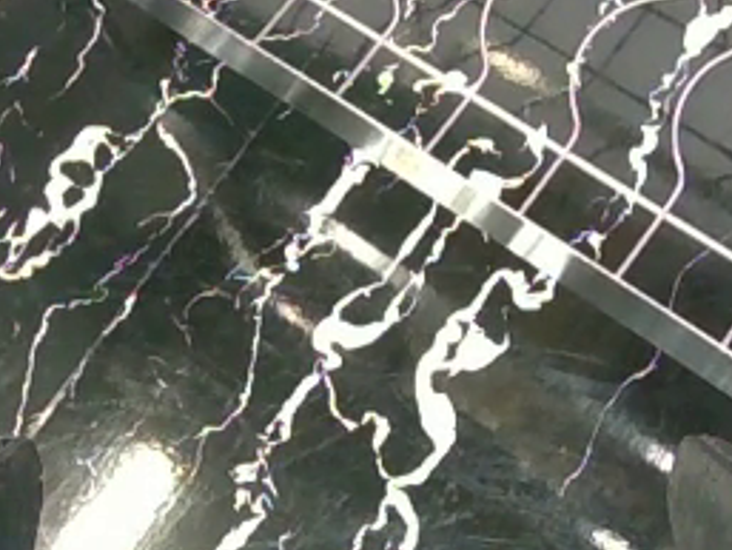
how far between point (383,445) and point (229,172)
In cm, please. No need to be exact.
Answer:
I get 13 cm.
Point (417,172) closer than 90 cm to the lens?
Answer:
yes
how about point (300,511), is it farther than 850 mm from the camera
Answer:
no
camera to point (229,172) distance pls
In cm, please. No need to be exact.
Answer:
Roughly 44 cm from the viewpoint.
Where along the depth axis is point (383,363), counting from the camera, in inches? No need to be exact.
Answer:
That's 16 in.
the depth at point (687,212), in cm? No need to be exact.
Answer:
Roughly 41 cm from the viewpoint.
